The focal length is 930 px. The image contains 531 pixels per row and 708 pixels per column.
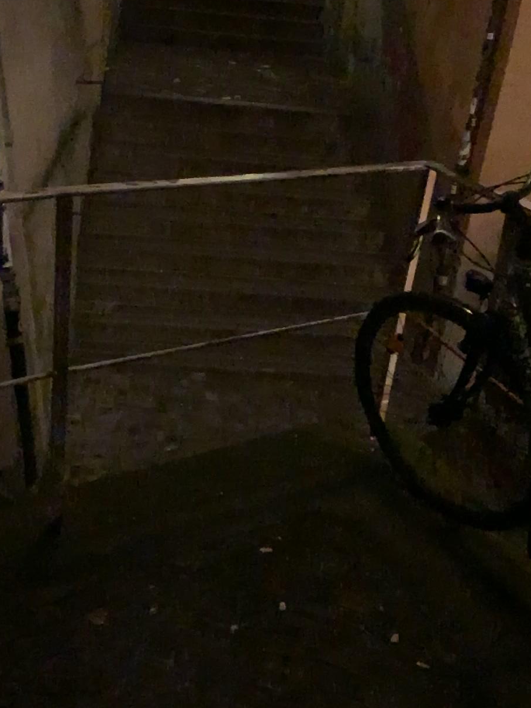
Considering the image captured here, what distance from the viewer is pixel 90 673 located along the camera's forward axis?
195 cm

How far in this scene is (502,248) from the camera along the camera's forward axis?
2322 mm

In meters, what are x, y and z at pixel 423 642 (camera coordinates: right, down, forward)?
(0.37, 0.67, 2.18)

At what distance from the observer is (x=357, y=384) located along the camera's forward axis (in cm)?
272

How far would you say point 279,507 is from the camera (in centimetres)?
261

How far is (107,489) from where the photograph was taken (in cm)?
258

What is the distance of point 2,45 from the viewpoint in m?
3.98

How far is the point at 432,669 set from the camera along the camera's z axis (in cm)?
210

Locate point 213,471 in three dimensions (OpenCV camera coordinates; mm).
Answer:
(-155, 348, 2740)

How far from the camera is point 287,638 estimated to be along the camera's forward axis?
2127 millimetres

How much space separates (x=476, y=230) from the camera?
2408mm
